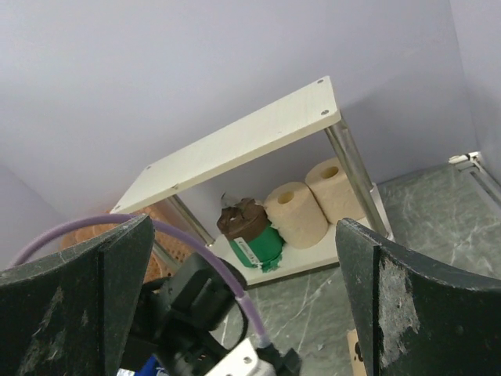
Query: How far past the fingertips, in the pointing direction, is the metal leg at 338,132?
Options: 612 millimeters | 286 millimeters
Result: 286 millimeters
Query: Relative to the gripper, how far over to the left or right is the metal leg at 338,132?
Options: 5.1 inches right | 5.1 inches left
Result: 5.1 inches right
